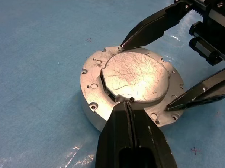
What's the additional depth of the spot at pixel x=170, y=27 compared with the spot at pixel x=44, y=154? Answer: Around 38 millimeters
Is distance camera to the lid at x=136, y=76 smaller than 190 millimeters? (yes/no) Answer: Yes
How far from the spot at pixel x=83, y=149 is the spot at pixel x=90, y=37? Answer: Around 154 millimeters
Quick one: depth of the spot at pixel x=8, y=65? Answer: Around 155 millimeters
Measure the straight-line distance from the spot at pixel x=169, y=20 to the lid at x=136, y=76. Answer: Around 71 millimeters
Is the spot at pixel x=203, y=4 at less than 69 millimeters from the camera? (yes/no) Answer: No
